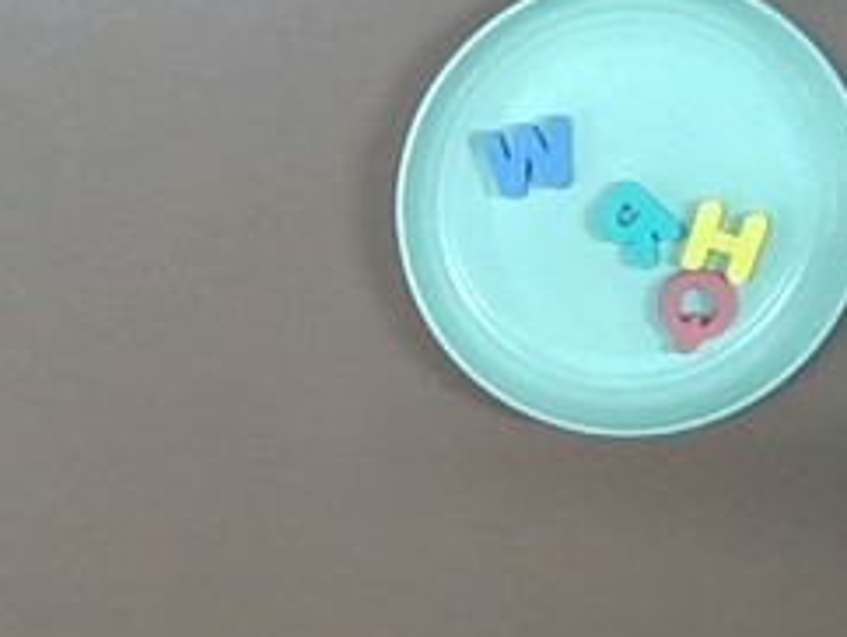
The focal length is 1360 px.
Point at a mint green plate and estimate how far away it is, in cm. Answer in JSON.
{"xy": [694, 99], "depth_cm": 58.5}
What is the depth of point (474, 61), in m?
0.579
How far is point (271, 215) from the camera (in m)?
0.619
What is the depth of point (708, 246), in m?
0.588
